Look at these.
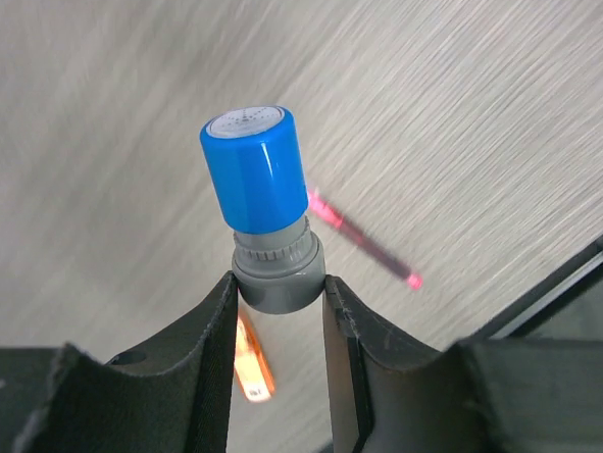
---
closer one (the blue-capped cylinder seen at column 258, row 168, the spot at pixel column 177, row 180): blue-capped cylinder seen at column 258, row 168
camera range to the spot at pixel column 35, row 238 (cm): 27.4
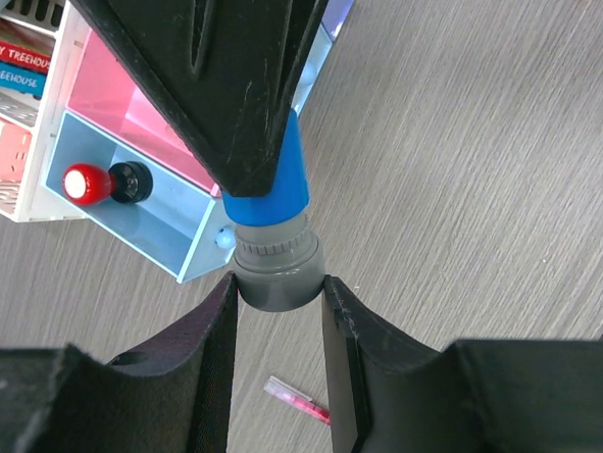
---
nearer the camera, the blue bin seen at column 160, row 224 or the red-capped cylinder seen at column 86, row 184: red-capped cylinder
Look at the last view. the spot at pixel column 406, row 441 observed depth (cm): 5.6
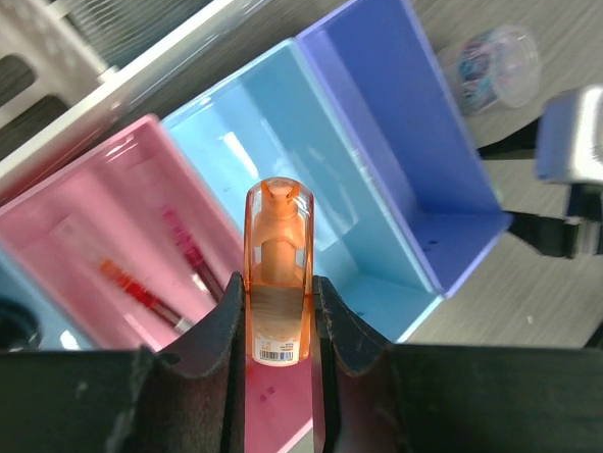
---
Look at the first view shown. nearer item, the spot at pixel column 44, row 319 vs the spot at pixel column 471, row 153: spot at pixel column 471, row 153
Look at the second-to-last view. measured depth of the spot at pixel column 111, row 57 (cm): 35.2
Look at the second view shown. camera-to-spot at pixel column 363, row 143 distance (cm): 33.6
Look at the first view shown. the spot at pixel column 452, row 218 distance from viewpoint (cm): 27.4
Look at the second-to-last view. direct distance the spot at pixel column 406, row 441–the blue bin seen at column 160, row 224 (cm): 36.3
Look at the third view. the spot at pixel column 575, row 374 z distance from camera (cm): 3.3
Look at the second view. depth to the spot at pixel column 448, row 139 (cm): 31.6
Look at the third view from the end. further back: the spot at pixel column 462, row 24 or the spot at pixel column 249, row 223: spot at pixel column 462, row 24
